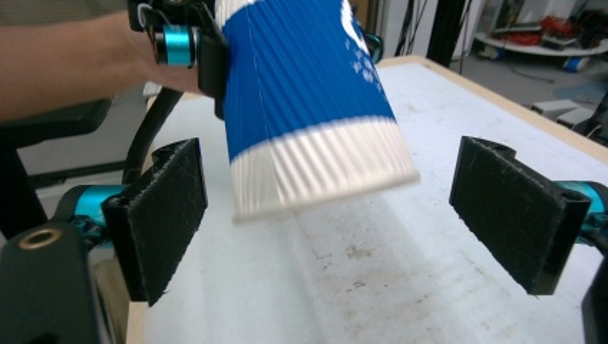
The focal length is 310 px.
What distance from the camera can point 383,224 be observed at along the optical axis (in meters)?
0.296

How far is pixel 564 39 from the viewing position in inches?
90.91

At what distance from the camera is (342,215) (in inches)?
12.06

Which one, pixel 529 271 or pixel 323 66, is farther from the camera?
pixel 323 66

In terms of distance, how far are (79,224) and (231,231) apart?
9.01 inches

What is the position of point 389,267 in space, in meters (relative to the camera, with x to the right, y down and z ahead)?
(0.071, 0.080, 0.259)

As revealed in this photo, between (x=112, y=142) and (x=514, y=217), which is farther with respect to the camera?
(x=112, y=142)

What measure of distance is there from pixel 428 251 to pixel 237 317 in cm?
16.7

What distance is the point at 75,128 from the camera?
0.362m

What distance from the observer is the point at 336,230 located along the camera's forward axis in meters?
0.292

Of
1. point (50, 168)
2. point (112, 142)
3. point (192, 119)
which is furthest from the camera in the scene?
point (112, 142)

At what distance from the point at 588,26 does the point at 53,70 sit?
3.276m

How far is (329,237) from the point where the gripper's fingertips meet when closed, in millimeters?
182

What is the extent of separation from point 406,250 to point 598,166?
0.276 meters

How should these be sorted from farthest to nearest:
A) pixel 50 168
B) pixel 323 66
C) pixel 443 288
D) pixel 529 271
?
pixel 50 168
pixel 443 288
pixel 323 66
pixel 529 271

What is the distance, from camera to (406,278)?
25.0 cm

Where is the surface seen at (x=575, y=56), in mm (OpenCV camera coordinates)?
(1979, -837, 2255)

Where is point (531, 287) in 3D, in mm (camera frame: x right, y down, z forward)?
(55, 28, 75)

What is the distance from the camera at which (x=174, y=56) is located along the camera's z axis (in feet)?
0.441

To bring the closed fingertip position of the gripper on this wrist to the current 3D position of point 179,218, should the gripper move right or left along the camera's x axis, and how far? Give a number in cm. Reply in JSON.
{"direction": "left", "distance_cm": 4.3}

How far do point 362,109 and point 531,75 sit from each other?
277.1 centimetres

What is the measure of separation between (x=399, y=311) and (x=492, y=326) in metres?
0.064

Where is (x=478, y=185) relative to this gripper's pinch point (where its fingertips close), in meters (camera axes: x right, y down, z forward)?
(0.044, -0.002, -0.018)

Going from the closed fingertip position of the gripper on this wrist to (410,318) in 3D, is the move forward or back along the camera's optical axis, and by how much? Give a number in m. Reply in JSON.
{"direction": "forward", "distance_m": 0.113}

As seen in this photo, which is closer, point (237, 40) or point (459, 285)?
point (237, 40)

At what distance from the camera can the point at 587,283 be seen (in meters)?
0.244

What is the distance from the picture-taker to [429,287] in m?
0.244
